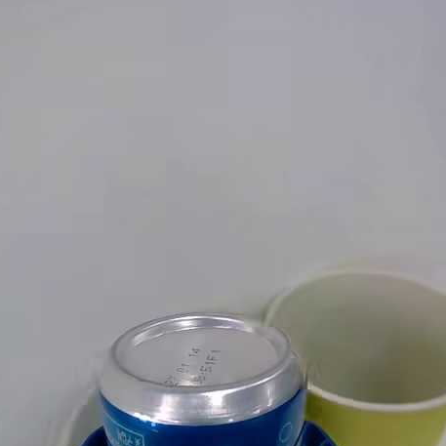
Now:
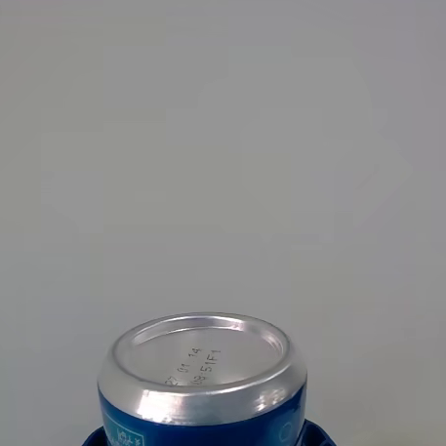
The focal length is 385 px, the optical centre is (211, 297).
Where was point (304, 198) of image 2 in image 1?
[273, 85]
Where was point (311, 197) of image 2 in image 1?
[279, 84]
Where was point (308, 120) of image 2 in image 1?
[272, 13]
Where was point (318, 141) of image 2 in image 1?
[282, 33]
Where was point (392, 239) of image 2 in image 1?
[350, 111]
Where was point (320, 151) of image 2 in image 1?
[284, 41]
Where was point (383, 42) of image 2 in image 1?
out of view
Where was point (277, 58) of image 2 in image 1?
out of view
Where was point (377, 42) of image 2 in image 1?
out of view
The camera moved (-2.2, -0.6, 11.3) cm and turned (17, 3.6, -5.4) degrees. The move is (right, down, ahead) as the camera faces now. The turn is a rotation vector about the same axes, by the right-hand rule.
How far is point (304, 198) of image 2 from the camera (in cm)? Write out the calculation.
In image 1: (273, 85)
Lens distortion: small
With the camera's turn undone = (273, 85) rotated by (-17, -3.6, 5.4) degrees = (256, 222)
Disparity in x = 256 − 304 = -48 px
Pixels from centre = 256 − 211 = 45 px
Depth = (focal length × move right − pixels from centre × move ahead) / disparity = (385 × (-2.2) − 45 × 11.3) / (-48) = (-847 − 508.5) / (-48) = -1355.5 / (-48) = 28.2 cm
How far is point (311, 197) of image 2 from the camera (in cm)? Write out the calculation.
In image 1: (279, 84)
Lens distortion: small
With the camera's turn undone = (279, 84) rotated by (-17, -3.6, 5.4) degrees = (261, 222)
Disparity in x = 261 − 311 = -50 px
Pixels from centre = 261 − 211 = 50 px
Depth = (focal length × move right − pixels from centre × move ahead) / disparity = (385 × (-2.2) − 50 × 11.3) / (-50) = (-847 − 565) / (-50) = -1412 / (-50) = 28.2 cm
